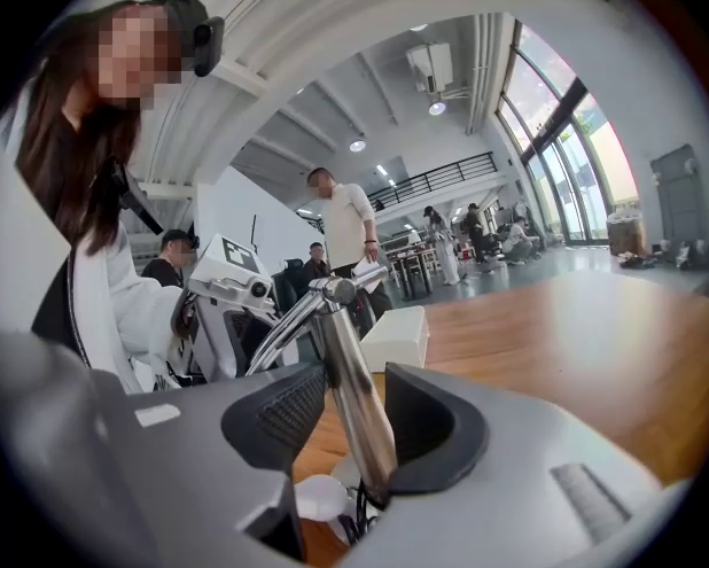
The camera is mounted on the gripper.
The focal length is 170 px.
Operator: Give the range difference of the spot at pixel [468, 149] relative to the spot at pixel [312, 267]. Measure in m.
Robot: ~2.51 m
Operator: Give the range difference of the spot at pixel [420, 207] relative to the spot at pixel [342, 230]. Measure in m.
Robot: ~5.12 m
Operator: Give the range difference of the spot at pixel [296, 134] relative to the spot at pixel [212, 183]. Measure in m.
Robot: ~3.38 m
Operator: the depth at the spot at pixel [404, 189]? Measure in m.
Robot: ~6.45 m
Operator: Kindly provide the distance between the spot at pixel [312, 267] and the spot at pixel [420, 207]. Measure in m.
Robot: ~5.92 m
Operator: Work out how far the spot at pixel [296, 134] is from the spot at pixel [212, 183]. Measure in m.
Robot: ~5.48 m
